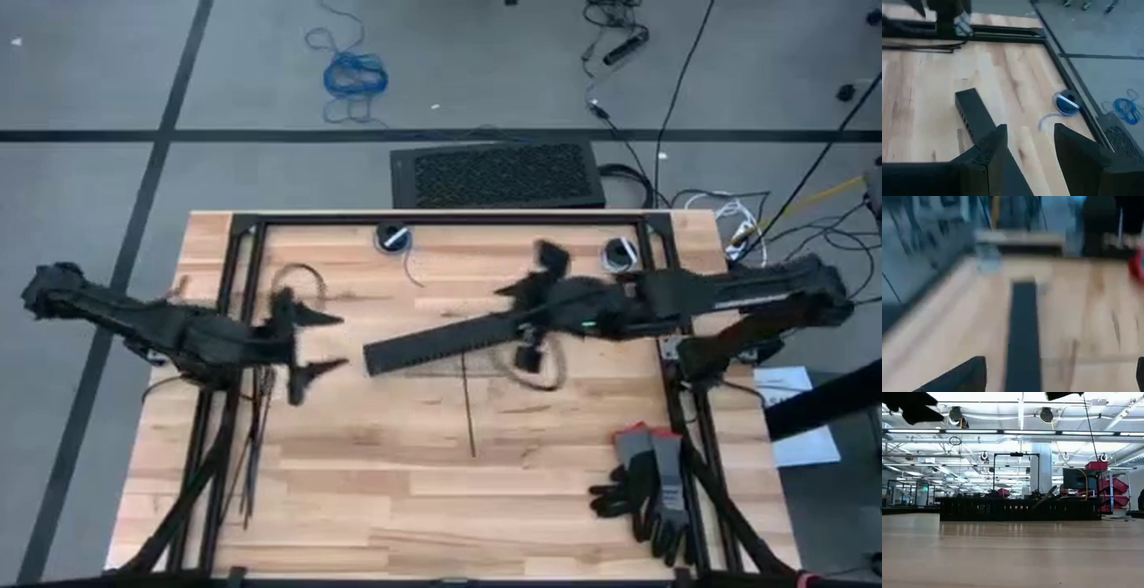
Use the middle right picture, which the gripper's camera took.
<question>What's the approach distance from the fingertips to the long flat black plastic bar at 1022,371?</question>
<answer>roughly 8.4 inches</answer>
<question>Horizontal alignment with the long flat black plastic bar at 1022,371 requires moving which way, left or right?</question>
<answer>left</answer>
